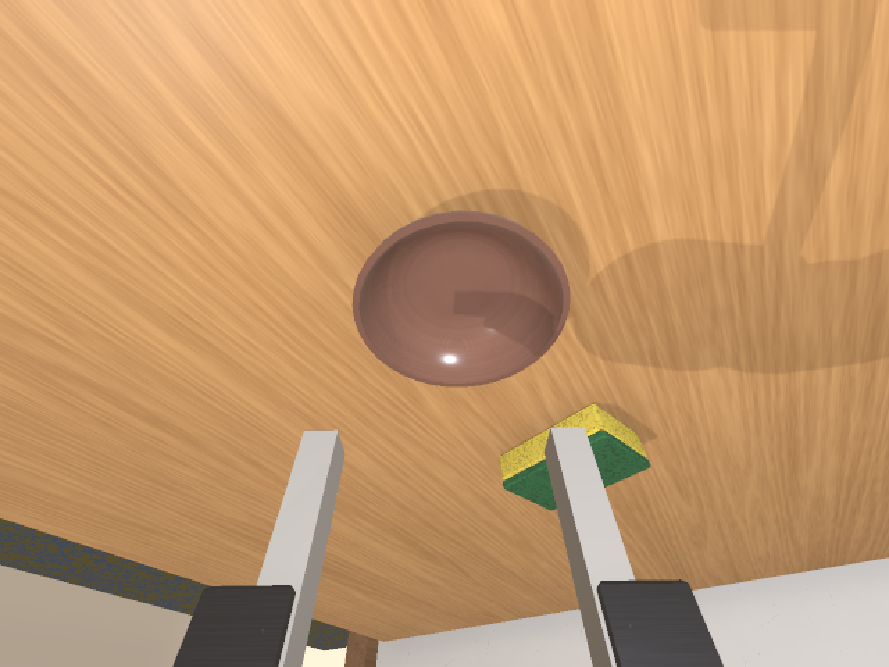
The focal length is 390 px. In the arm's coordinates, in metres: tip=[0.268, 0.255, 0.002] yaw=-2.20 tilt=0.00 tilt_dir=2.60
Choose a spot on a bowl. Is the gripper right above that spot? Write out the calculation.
Bowl: at (461, 299)
Spot straight below the gripper: (442, 289)
Error right in the image: about 0.011 m
Error up in the image: about -0.006 m
Image right, in the arm's axes = (cos(yaw), sin(yaw)) = (cos(-2.20), sin(-2.20)) = (-0.589, -0.808)
Image up, in the arm's axes = (-sin(yaw), cos(yaw)) = (0.808, -0.589)
Move = error right * image right + error up * image up = 0.011 * (-0.589, -0.808) + (-0.006) * (0.808, -0.589) = (-0.011, -0.005) m
New position = tip + move = (0.268, 0.255) + (-0.011, -0.005) = (0.257, 0.250) m
Length of the move = sqrt((-0.011)^2 + (-0.005)^2) = 0.012 m
Lined up (within 0.02 m)? 0.012 < 0.02, so yes
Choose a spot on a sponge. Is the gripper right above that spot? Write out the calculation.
Sponge: at (606, 443)
Spot straight below the gripper: (442, 289)
Error right in the image: about 0.105 m
Error up in the image: about -0.105 m
Image right, in the arm's axes = (cos(yaw), sin(yaw)) = (cos(-2.20), sin(-2.20)) = (-0.589, -0.808)
Image up, in the arm's axes = (-sin(yaw), cos(yaw)) = (0.808, -0.589)
Move = error right * image right + error up * image up = 0.105 * (-0.589, -0.808) + (-0.105) * (0.808, -0.589) = (-0.147, -0.023) m
New position = tip + move = (0.268, 0.255) + (-0.147, -0.023) = (0.121, 0.232) m
Length of the move = sqrt((-0.147)^2 + (-0.023)^2) = 0.149 m
Lined up (within 0.02 m)? 0.149 >= 0.02, so no
